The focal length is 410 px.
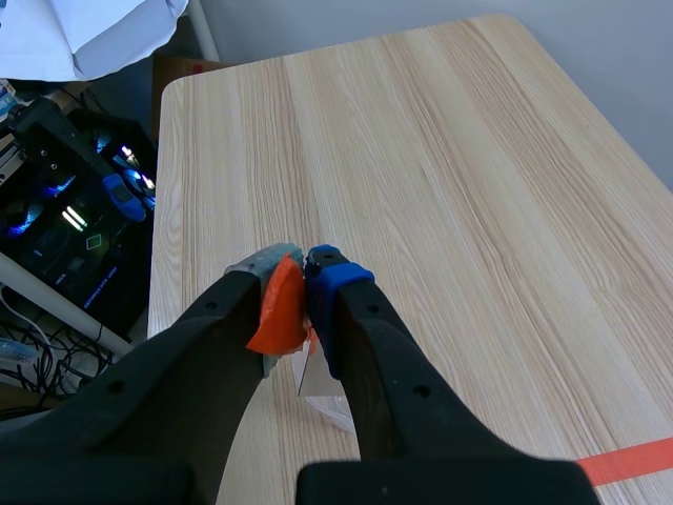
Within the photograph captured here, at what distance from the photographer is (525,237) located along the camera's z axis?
44.9 centimetres

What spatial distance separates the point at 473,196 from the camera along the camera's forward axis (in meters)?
0.485

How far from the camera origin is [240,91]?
2.111ft

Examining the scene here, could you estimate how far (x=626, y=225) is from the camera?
44.6 centimetres

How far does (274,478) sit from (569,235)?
38.3cm

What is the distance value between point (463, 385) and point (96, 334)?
0.874 meters

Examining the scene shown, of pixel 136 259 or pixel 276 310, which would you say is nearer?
pixel 276 310

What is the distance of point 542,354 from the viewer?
0.381 m

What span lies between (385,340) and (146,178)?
1297 millimetres

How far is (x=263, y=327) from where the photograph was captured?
10.3 cm

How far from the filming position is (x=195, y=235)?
494 millimetres

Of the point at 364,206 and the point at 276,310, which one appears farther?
the point at 364,206

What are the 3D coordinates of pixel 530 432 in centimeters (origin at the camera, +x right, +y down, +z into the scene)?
(15.9, 15.6, 34.7)

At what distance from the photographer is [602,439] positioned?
1.112ft

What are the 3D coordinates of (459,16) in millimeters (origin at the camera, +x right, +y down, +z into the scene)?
(201, -406, 706)

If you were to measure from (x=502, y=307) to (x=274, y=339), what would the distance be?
1.152 ft

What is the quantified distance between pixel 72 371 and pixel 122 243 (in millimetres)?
368

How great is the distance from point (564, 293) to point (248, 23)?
2.722ft

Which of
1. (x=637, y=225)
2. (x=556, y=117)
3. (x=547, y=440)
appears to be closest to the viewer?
(x=547, y=440)

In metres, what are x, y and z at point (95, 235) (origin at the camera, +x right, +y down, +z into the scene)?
(-0.685, -0.042, 1.125)

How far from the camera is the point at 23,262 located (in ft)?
3.196

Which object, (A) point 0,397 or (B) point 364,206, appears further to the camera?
(A) point 0,397

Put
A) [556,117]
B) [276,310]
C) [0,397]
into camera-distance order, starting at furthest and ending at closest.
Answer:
[0,397], [556,117], [276,310]
